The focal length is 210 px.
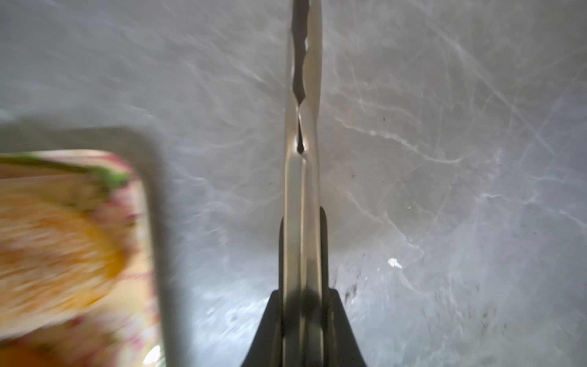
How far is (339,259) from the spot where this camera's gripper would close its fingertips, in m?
0.050

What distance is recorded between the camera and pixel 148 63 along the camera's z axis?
0.128 m

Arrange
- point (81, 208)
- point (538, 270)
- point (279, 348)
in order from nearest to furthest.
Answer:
point (279, 348) → point (81, 208) → point (538, 270)

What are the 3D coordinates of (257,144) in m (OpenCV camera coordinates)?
(-0.027, -0.024, 0.133)

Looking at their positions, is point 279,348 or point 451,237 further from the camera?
point 451,237

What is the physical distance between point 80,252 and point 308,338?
122mm

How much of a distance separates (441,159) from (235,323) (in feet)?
0.563

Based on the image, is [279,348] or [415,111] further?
[415,111]

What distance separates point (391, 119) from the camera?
13.9 cm

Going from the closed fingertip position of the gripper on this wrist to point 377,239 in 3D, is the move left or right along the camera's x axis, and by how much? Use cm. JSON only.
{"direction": "right", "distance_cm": 5.2}

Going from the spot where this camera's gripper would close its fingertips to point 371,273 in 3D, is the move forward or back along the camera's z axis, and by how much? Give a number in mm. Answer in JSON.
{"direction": "forward", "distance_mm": 44}

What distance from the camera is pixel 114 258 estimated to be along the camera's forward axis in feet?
0.384

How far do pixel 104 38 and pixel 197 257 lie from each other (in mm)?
138

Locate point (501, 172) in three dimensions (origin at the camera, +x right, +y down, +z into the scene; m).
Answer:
(0.140, -0.008, 0.143)

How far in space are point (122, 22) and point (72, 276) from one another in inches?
5.38

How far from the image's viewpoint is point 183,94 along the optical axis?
5.10 inches

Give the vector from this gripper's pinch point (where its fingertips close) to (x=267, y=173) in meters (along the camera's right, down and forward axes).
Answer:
(-0.021, -0.057, 0.039)

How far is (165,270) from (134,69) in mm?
119

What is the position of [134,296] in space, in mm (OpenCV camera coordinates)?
(-103, 65, 128)

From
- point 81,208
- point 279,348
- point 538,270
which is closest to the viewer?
point 279,348

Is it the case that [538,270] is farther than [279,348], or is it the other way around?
[538,270]

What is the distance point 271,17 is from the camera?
0.132m

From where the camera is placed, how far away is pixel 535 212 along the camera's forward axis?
0.474 feet

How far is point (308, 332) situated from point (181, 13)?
0.174 m

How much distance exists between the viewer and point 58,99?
125 millimetres

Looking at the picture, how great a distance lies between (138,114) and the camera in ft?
0.421

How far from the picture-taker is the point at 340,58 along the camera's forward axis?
136 mm
